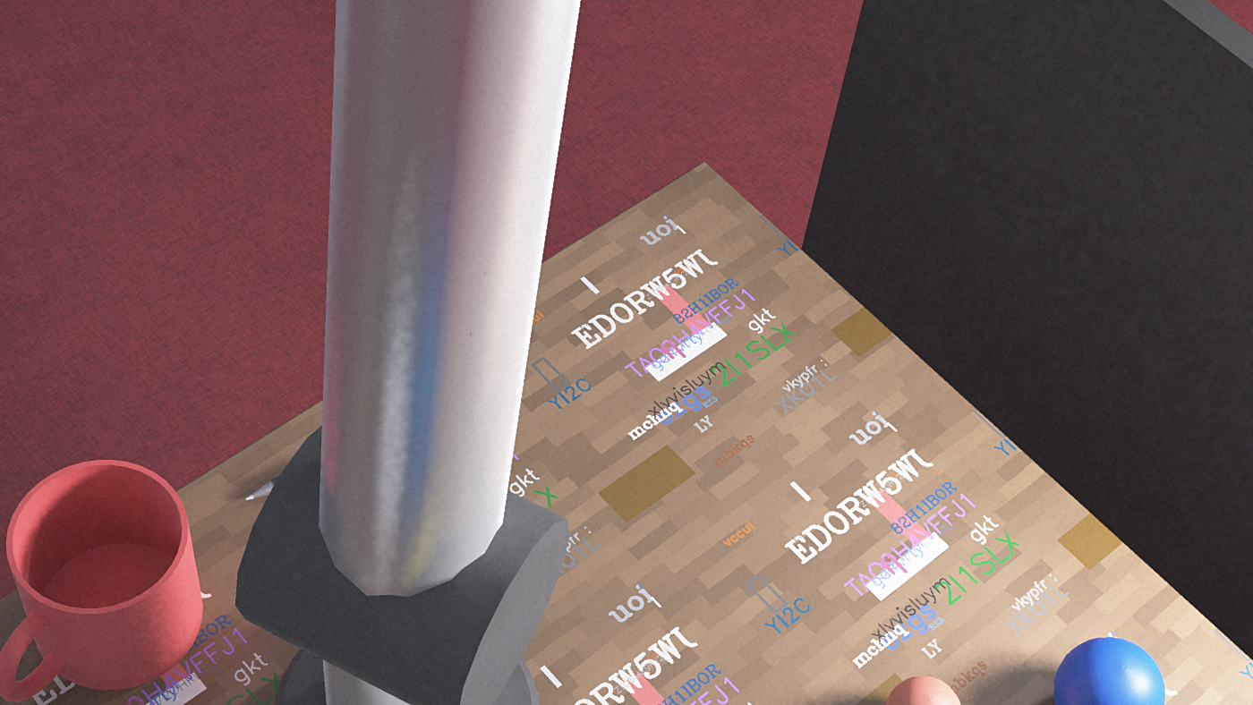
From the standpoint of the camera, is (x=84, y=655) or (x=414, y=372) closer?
(x=414, y=372)

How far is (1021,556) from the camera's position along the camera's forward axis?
112.6 cm

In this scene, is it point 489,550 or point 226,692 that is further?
point 226,692

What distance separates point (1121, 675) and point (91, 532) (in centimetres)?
53.9

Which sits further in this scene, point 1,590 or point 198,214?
point 198,214

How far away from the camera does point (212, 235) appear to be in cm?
203.1

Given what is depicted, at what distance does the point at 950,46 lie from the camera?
1257mm

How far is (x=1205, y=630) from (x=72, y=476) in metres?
0.610

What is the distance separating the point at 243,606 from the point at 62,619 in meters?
0.156

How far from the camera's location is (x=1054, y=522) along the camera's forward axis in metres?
1.140

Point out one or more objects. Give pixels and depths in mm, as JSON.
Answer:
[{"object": "mug", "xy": [98, 563], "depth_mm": 1070}]

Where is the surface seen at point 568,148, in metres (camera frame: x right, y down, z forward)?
(-0.061, -0.217, 2.138)

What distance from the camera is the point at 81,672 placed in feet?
3.345

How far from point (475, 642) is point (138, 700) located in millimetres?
286

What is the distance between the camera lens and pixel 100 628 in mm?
979

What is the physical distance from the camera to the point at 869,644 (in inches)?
42.74

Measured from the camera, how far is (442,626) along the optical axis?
82.7 centimetres

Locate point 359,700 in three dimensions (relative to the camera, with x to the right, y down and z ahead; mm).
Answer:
(-121, 158, 914)
